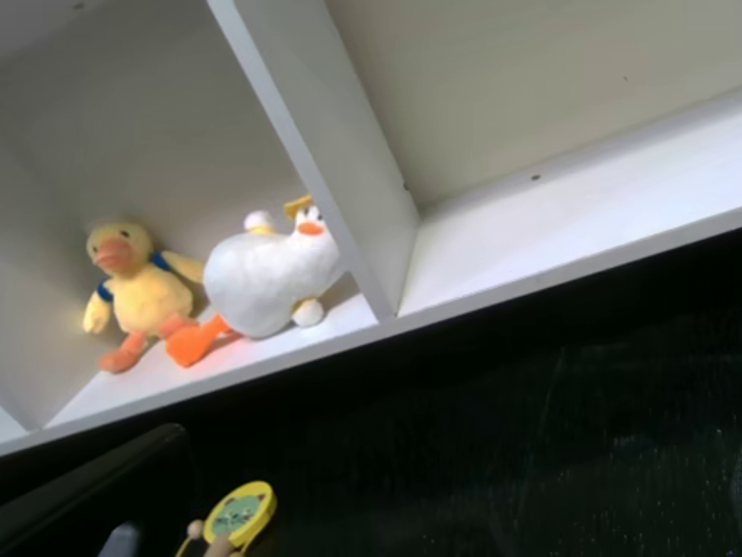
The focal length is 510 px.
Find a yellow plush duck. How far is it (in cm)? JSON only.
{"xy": [150, 296], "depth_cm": 44.6}
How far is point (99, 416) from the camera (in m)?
0.386
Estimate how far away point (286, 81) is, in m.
0.279
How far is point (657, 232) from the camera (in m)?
0.283
